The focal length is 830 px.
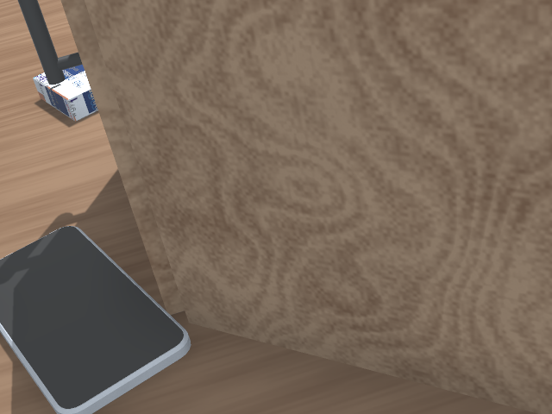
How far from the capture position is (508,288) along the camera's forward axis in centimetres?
30.8

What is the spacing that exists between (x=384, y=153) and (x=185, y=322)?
170 mm

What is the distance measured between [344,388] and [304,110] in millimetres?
133

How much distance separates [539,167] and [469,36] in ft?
0.163

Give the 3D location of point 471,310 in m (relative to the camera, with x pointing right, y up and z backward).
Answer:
(0.075, -0.040, -0.324)

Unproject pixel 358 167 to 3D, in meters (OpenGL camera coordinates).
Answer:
(0.031, 0.015, -0.309)

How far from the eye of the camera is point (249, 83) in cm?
31.0

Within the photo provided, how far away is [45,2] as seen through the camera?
90.4cm

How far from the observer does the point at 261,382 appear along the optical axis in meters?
0.380

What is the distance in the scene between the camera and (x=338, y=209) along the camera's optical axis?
0.326 m

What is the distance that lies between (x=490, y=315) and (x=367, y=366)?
7.4cm

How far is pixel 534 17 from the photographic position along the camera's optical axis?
24.4cm

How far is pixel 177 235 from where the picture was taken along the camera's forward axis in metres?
0.385

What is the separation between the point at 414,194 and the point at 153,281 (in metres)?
0.199

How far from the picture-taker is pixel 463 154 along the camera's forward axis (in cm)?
28.4

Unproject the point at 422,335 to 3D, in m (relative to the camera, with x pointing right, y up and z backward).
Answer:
(0.060, -0.053, -0.345)

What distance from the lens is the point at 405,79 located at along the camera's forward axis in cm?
27.7

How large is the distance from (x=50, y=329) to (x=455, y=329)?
0.210m
